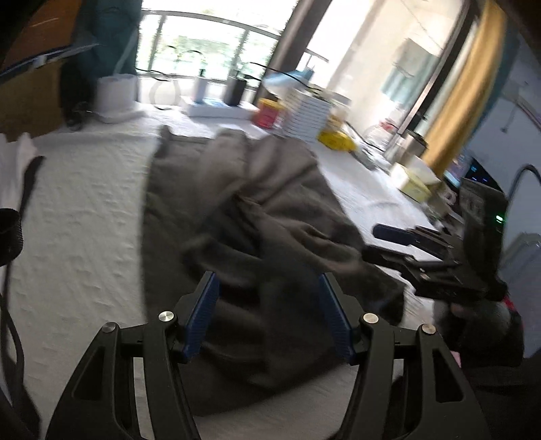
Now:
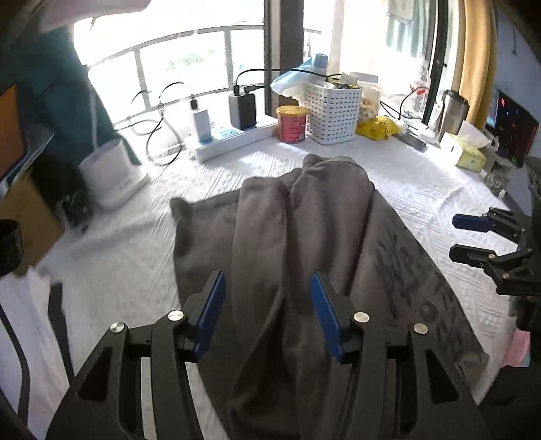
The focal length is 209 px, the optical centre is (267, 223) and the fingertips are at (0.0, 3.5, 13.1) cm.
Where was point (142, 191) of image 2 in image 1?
[137, 119]
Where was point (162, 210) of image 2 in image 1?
[150, 133]
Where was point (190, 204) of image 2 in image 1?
[174, 135]
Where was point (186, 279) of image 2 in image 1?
[157, 170]
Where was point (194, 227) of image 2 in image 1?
[172, 148]
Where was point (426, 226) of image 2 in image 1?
[352, 209]
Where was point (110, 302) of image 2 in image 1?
[86, 176]
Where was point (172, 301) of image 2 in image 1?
[140, 183]
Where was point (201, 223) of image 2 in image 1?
[177, 147]
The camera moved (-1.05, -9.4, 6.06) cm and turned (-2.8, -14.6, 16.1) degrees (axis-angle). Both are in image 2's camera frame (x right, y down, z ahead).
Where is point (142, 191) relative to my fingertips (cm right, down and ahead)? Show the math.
In image 1: (137, 119)
Lens distortion: too large to triangulate
Depth ≈ 28.4 cm
Right of the camera ≈ -19.8 cm
Down from the camera ≈ -5.0 cm
Offset = (right, down, depth) − fingertips = (-19.8, -5.0, 28.4) − (0.0, 3.5, 13.1) = (-19.8, -8.5, 15.3) cm
Between the fingers? no
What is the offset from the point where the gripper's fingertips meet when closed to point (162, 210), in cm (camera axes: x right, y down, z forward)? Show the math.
In image 1: (150, 133)
Lens distortion: too large to triangulate
Depth ≈ 25.5 cm
Right of the camera ≈ -14.2 cm
Down from the camera ≈ -1.8 cm
Offset = (right, down, depth) − fingertips = (-14.2, -1.8, 25.5) − (0.0, 3.5, 13.1) = (-14.2, -5.3, 12.4) cm
Between the fingers? no
